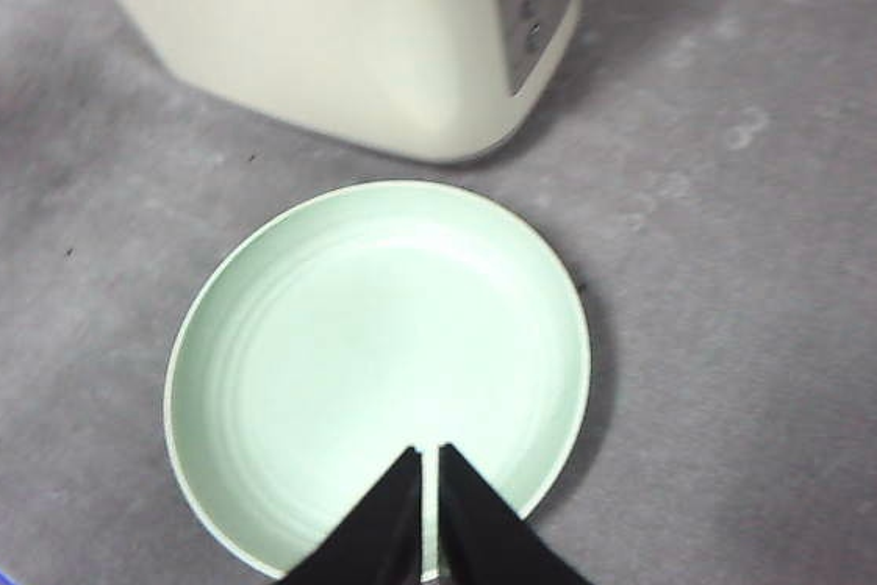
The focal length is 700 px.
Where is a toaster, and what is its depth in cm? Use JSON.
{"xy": [402, 39], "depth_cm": 30.3}
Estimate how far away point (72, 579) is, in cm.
33.0
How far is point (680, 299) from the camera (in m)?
0.337
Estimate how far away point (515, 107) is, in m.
0.361
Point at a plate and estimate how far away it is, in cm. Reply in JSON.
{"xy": [394, 315], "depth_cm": 35.8}
